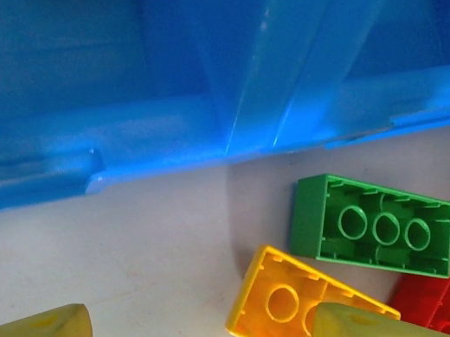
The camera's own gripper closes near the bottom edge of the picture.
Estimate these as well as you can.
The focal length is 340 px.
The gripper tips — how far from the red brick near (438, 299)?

About 10.4 centimeters

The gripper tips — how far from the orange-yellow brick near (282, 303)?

About 3.8 centimeters

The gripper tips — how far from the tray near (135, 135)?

About 5.4 centimeters

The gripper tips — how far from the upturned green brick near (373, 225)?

About 7.9 centimeters

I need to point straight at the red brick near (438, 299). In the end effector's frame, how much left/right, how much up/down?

Right: 9.5 centimeters, down: 2.4 centimeters

